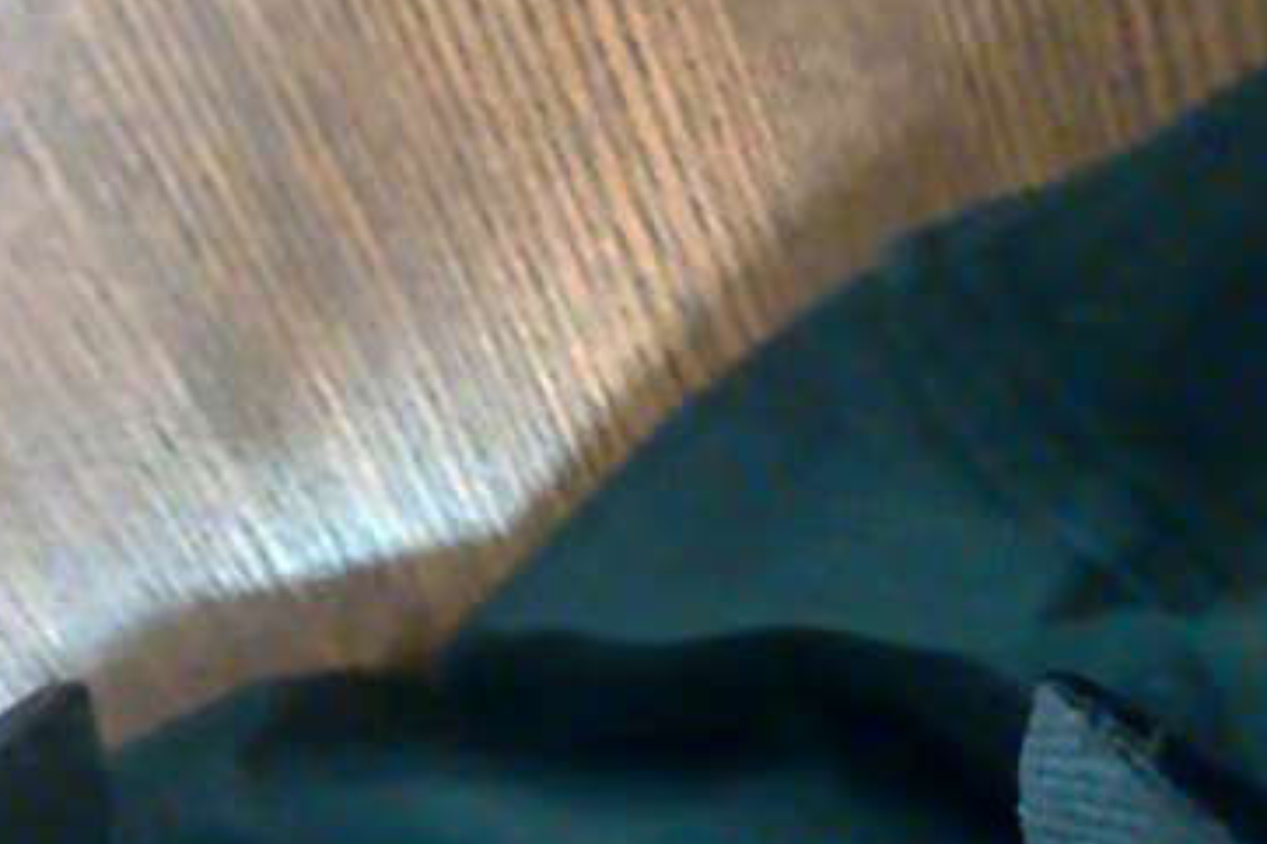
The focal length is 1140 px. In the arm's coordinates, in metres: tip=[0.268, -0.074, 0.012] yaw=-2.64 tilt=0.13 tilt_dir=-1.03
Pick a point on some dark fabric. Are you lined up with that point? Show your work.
Dark fabric: pixel (1219, 439)
Going straight down, the gripper lands at: (565, 603)
Offset right in the picture ≈ 0.061 m
Offset up in the picture ≈ 0.020 m
Picture right, in the arm's axes = (cos(yaw), sin(yaw)) = (cos(-2.64), sin(-2.64)) = (-0.877, -0.481)
Picture up, in the arm's axes = (-sin(yaw), cos(yaw)) = (0.481, -0.877)
Move = offset right × picture right + offset up × picture up = 0.061 × (-0.877, -0.481) + 0.020 × (0.481, -0.877) = (-0.044, -0.047) m
Target = tip + move = (0.268, -0.074) + (-0.044, -0.047) = (0.224, -0.121) m
Distance to move = √((-0.044)² + (-0.047)²) = 0.064 m
Lined up (within 0.02 m)? 0.064 ≥ 0.02, so no
